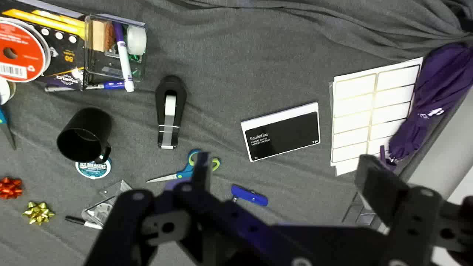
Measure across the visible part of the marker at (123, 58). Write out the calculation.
Actual span ≈ 13.0 cm
Edges: (117, 22), (130, 91)
Span in pixels = √((130 − 117)² + (91 − 22)²) = 70 px
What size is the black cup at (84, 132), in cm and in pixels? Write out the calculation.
Actual span ≈ 11.7 cm
Edges: (82, 162), (86, 108)
Span in pixels = √((86 − 82)² + (162 − 108)²) = 54 px
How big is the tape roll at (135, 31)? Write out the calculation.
Actual span ≈ 5.0 cm
Edges: (134, 54), (137, 26)
Span in pixels = √((137 − 134)² + (54 − 26)²) = 28 px
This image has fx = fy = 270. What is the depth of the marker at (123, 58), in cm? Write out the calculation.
Depth = focal length × actual span ÷ span in pixels = 270 × 13.0 ÷ 70 = 50.1 cm
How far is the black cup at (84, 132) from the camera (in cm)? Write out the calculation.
Depth = focal length × actual span ÷ span in pixels = 270 × 11.7 ÷ 54 = 58.5 cm
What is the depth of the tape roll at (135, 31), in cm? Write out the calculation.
Depth = focal length × actual span ÷ span in pixels = 270 × 5.0 ÷ 28 = 48.2 cm
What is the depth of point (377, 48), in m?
0.61
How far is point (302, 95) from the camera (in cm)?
65.5
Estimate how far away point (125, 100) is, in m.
0.60
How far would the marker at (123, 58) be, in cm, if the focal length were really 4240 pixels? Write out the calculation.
Depth = focal length × actual span ÷ span in pixels = 4240 × 13.0 ÷ 70 = 787.4 cm
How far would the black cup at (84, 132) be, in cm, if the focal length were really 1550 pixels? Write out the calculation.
Depth = focal length × actual span ÷ span in pixels = 1550 × 11.7 ÷ 54 = 335.8 cm
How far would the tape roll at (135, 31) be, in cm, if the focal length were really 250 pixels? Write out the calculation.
Depth = focal length × actual span ÷ span in pixels = 250 × 5.0 ÷ 28 = 44.6 cm
